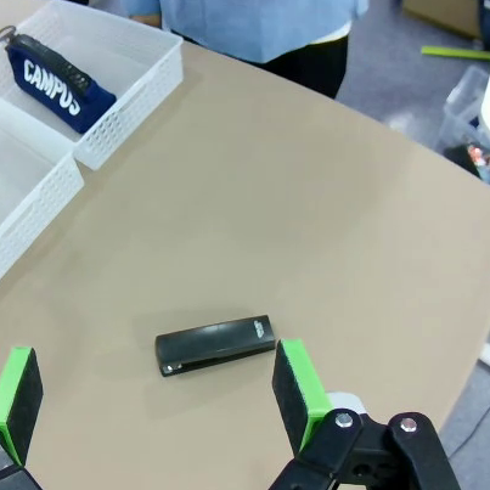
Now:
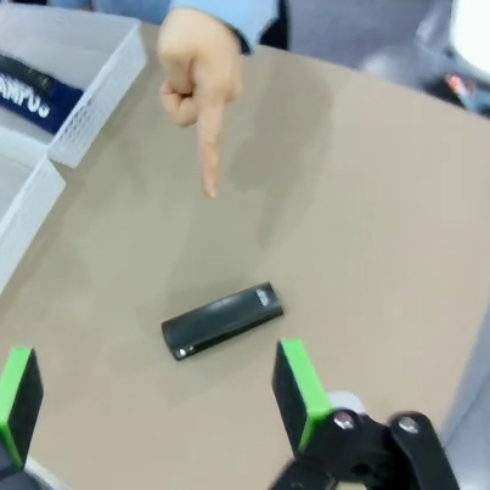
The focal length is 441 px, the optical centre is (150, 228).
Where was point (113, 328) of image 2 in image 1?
[107, 333]
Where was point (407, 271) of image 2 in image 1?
[401, 326]
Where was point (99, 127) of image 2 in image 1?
[126, 135]
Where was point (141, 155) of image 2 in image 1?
[163, 169]
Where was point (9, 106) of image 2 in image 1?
[40, 97]
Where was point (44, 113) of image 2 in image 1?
[74, 111]
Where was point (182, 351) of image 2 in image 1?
[170, 368]
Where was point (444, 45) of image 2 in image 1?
[471, 114]
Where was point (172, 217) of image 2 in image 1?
[182, 235]
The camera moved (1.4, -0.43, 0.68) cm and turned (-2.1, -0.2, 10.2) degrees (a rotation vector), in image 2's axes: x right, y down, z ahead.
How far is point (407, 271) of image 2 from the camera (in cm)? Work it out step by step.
In image 1: (401, 326)
Lens distortion: too large to triangulate
Depth by eye ≈ 39.5 cm
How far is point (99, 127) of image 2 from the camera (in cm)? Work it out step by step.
In image 1: (126, 135)
Lens distortion: small
Corrected for the turn = (126, 135) rotated by (2.1, 0.2, -10.2) degrees = (110, 124)
Disparity in x = 110 - 99 = 11 px
Pixels from centre = 110 - 150 = -40 px
Depth = (focal length * move right - pixels from centre * move ahead) / disparity = (441 * 1.4 - (-40) * 0.68) / 11 = (617.4 - (-27.2)) / 11 = 644.6 / 11 = 58.6 cm
